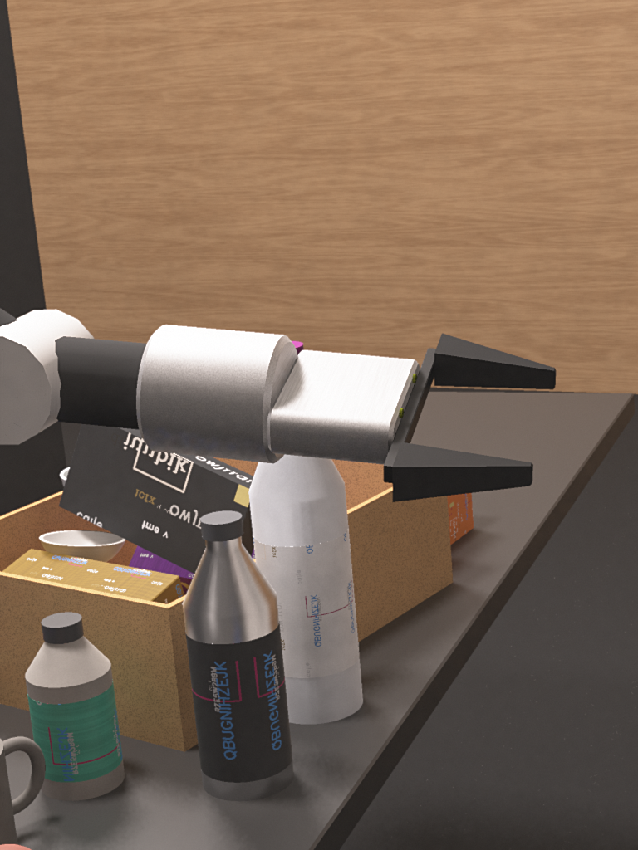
**what's the real distance the bottle near <309, 582> to the bowl near <83, 544>
Report lengths in feet.**
1.0

**which is deeper the bottle near <309, 582> or the bowl near <83, 544>**
bowl

**From this vantage point, how far off is the point at <240, 647>, in feet?**
4.0

**Is the point at <217, 744> nearer the camera than the point at <150, 86>, or is it the reverse?**
point at <217, 744>

**Looking from the camera, how much further away is the point at <4, 88> than the point at <228, 698>, in feet?**
4.0

**From the camera, how far is the point at <215, 477>, in feet?**
4.8

